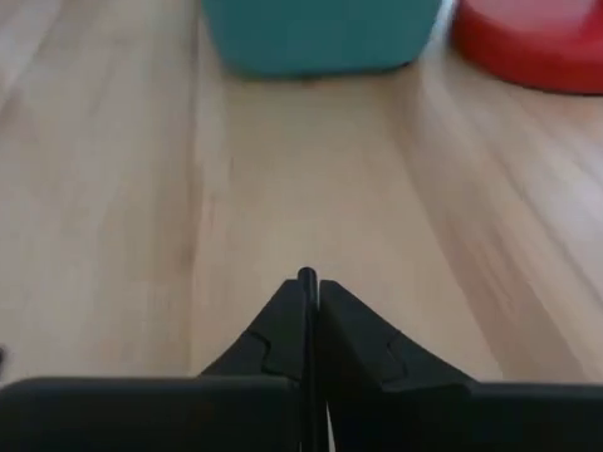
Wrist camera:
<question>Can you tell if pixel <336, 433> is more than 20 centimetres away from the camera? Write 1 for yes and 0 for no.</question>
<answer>0</answer>
